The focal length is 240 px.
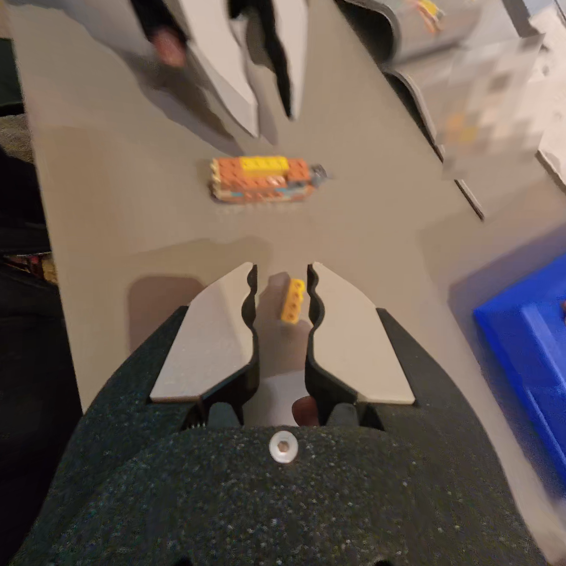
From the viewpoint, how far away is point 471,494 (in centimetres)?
4.7

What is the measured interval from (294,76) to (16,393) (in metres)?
0.244

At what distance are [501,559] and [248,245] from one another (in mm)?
175

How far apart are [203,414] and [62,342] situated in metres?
0.149

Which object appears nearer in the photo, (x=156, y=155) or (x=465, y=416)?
(x=465, y=416)

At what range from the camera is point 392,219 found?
8.63 inches

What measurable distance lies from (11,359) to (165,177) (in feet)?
0.471

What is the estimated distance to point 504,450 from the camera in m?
0.198

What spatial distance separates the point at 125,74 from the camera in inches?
7.37

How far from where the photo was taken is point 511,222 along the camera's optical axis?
253mm

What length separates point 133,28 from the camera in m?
0.196

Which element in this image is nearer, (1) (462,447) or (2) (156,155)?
(1) (462,447)

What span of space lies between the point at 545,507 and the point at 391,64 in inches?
16.70

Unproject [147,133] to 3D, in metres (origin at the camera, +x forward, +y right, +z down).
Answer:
(0.182, -0.104, -0.114)

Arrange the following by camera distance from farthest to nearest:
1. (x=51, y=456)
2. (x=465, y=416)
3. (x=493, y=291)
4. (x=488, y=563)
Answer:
(x=493, y=291) → (x=51, y=456) → (x=465, y=416) → (x=488, y=563)

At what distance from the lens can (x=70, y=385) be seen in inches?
5.81

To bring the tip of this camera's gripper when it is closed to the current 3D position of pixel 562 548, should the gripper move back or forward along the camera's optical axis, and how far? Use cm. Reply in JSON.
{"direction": "forward", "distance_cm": 4.8}

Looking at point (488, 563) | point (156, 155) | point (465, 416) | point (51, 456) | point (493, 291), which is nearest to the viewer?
point (488, 563)

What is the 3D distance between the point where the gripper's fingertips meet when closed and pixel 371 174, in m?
0.148

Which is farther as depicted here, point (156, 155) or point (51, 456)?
point (156, 155)

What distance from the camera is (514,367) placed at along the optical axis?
186mm

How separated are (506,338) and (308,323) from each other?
153 millimetres

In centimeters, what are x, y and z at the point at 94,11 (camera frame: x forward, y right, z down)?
(19.1, -15.2, -21.8)

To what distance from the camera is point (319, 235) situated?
0.654 feet

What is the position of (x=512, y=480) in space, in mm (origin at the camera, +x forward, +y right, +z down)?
(194, 188, 162)

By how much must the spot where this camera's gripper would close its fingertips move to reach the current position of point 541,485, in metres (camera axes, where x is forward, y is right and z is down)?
(0.055, 0.217, 0.180)

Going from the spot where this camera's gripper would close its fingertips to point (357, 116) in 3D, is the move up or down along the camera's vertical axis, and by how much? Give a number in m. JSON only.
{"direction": "up", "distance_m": 0.154}
